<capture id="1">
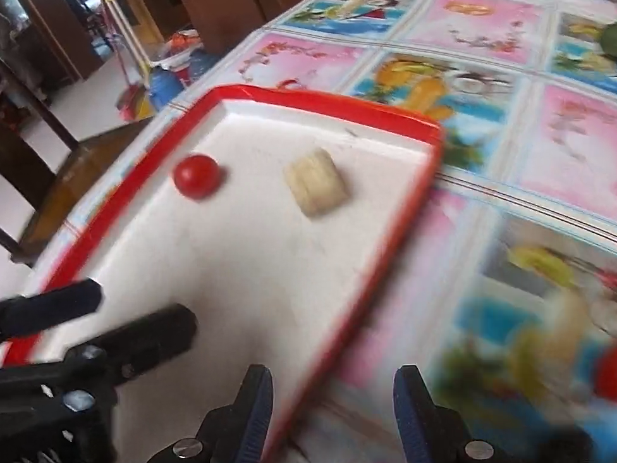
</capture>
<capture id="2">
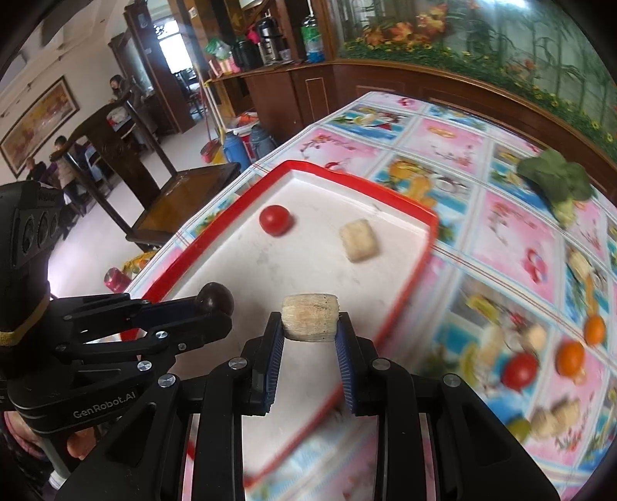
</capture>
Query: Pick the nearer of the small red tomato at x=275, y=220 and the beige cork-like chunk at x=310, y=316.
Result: The closer one is the beige cork-like chunk.
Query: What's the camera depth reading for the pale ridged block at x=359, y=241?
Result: Looks like 7.5 inches.
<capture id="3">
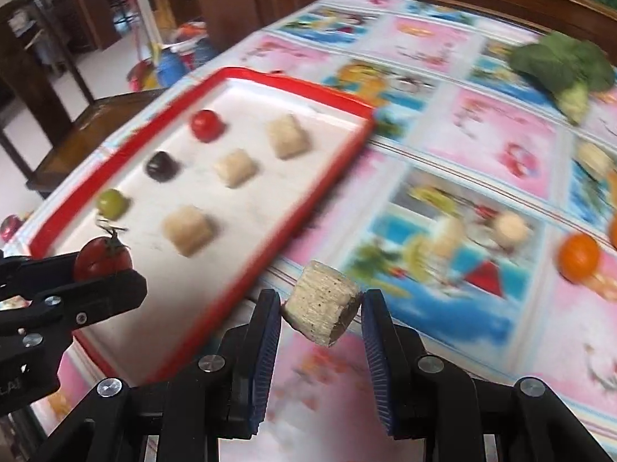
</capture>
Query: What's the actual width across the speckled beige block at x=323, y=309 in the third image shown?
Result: Close to 0.9 inches.
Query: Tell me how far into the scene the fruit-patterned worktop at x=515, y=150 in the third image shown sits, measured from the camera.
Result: I'd estimate 10.9 inches.
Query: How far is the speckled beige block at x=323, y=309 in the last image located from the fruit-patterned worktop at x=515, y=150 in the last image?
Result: Somewhere around 10.3 inches.
